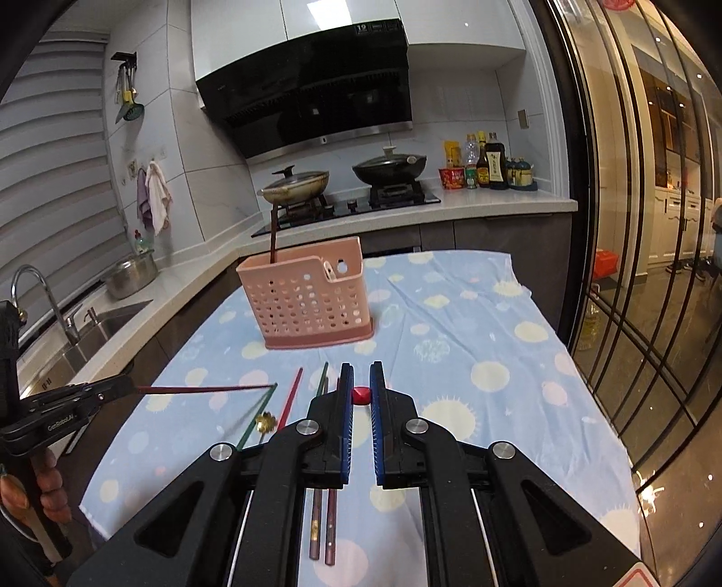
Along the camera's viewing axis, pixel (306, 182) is 41.5in out.
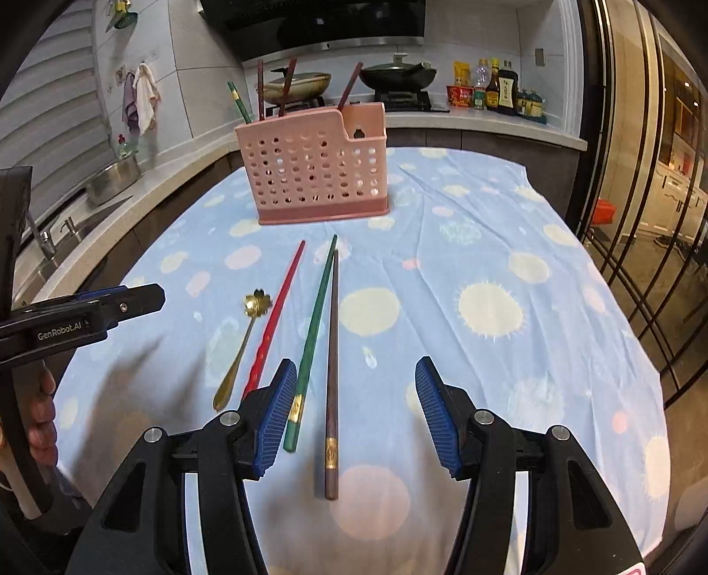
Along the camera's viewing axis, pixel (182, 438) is 2.7in out.
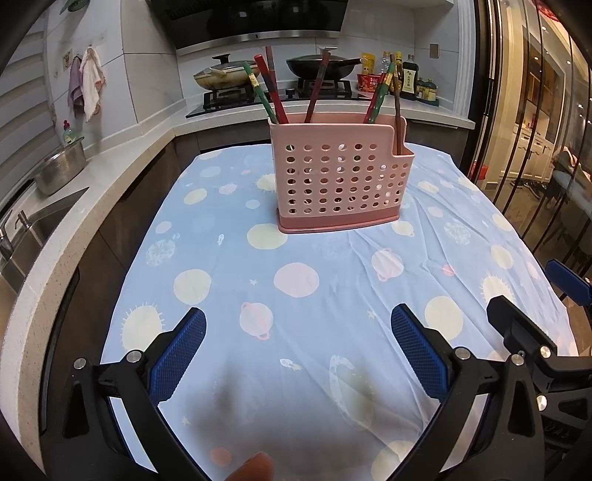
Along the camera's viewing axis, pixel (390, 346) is 7.3in out.
